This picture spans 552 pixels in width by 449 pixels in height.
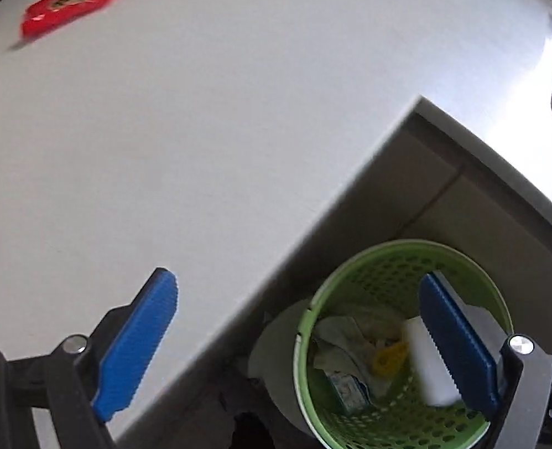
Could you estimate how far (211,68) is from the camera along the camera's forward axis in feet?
0.774

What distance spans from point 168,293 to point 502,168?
25.8 cm

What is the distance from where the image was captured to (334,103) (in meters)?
0.230

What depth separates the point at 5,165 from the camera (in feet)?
0.635

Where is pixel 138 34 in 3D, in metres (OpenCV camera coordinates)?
(-0.125, -0.163, 0.250)

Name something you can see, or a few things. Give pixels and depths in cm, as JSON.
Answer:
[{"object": "red packet", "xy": [71, 3], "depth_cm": 25.8}, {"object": "countertop", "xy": [193, 94], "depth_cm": 22.5}]

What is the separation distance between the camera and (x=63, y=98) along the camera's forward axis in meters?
0.218

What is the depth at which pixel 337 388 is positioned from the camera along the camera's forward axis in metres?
0.492

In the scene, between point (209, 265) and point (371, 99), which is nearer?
point (209, 265)

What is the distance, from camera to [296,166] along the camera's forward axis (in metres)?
0.208

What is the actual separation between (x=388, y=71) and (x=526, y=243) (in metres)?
0.221

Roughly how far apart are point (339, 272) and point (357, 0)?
0.932 feet

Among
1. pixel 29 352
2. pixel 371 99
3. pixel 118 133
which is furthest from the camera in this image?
pixel 371 99

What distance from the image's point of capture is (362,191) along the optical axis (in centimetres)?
40.9

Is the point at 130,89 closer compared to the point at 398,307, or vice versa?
the point at 130,89

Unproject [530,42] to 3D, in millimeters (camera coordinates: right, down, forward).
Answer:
(337, -233, 309)

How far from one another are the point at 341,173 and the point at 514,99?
0.213 metres

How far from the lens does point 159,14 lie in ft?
0.858
